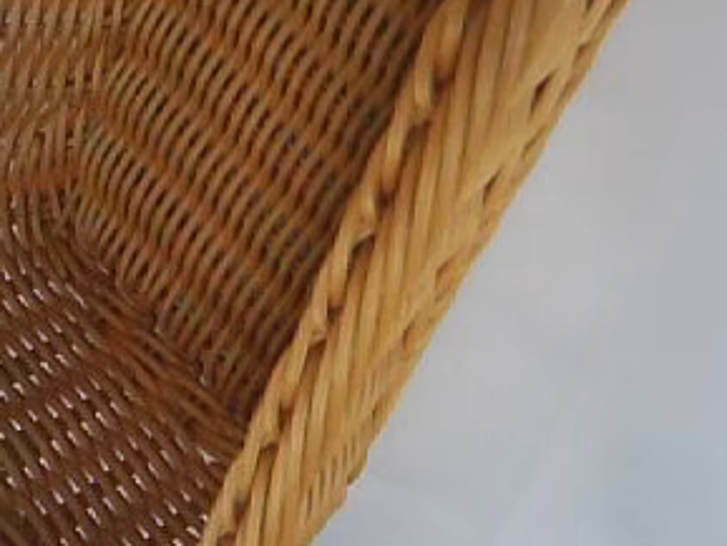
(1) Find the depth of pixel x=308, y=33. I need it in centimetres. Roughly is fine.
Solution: The distance from the camera to pixel x=308, y=33 is 32 centimetres.
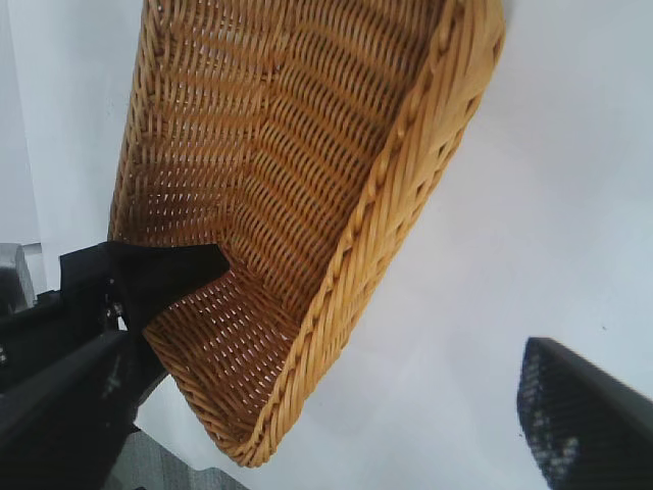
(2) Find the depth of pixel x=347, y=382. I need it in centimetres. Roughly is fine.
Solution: The distance from the camera to pixel x=347, y=382 is 34 centimetres.
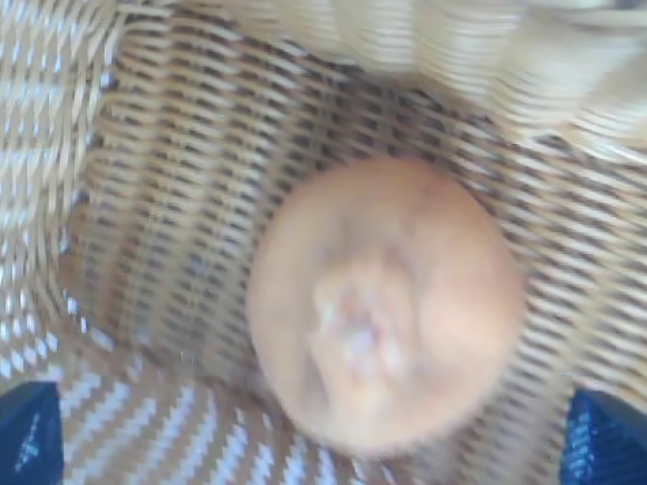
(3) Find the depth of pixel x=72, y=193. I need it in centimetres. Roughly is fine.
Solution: The distance from the camera to pixel x=72, y=193 is 25 centimetres.
